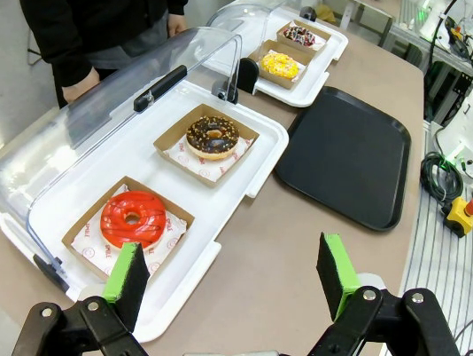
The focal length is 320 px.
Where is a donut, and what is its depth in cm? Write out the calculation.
Location: (133, 217)
Edges: (101, 218), (166, 220)
Span in pixels = sqrt((166 - 101)^2 + (220 - 218)^2) = 65 px
Actual span: about 9.2 cm
Depth = focal length * actual span / span in pixels = 320 * 9.2 / 65 = 45.3 cm
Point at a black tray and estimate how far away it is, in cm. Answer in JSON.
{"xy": [345, 155], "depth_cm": 60.9}
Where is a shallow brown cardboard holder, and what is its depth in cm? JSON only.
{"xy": [176, 209], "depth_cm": 45.8}
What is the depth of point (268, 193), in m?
0.530
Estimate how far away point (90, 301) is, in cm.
9.2
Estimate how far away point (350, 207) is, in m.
0.527
